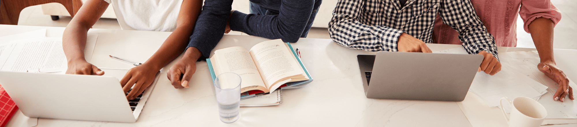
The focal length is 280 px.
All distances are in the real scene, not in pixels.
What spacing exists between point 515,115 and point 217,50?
2.36ft

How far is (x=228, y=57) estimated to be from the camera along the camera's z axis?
0.79 meters

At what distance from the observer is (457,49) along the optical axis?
98cm

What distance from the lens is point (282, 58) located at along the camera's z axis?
79 cm

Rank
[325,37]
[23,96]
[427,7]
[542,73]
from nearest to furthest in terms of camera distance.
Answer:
1. [23,96]
2. [542,73]
3. [427,7]
4. [325,37]

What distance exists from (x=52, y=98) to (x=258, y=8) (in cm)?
86

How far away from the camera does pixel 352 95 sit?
719 millimetres

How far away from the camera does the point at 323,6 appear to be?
2195 mm

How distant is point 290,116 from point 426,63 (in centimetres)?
33

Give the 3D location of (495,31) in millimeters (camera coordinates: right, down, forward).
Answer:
(827, -129, 1131)

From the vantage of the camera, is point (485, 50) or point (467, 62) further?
point (485, 50)

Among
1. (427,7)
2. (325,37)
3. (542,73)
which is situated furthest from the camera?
(325,37)

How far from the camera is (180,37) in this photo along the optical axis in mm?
910

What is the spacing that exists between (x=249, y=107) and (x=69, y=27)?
704mm

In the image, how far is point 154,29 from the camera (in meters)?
1.12

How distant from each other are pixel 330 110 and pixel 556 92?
0.60 metres

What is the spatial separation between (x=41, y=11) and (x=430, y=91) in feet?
10.2

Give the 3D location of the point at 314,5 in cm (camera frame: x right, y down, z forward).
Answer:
(9, -21, 101)

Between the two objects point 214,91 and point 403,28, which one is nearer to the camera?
point 214,91

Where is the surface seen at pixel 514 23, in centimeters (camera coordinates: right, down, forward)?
(91, -16, 115)

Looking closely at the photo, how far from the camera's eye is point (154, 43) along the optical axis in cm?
92

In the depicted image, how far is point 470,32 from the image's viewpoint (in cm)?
101

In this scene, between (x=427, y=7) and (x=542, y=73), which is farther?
(x=427, y=7)
